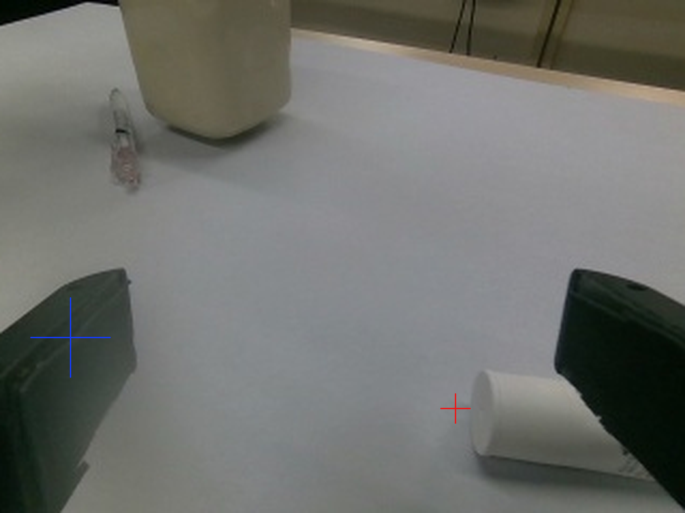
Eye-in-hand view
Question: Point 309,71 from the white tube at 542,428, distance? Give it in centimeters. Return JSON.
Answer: {"estimate_cm": 34.4}

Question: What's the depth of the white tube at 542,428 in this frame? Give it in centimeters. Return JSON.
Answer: {"estimate_cm": 13.3}

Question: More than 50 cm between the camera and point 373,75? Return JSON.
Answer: {"estimate": false}

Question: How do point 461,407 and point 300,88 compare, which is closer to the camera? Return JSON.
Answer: {"estimate": "point 461,407"}

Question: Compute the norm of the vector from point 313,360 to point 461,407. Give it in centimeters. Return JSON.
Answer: {"estimate_cm": 5.3}

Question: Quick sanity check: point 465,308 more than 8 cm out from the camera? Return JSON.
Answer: {"estimate": true}

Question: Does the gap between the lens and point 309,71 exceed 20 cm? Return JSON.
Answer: {"estimate": true}

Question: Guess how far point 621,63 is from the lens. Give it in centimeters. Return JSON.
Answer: {"estimate_cm": 130.5}

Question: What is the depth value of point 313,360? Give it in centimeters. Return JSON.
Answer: {"estimate_cm": 17.0}

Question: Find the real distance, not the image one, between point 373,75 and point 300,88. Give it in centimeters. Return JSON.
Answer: {"estimate_cm": 6.6}

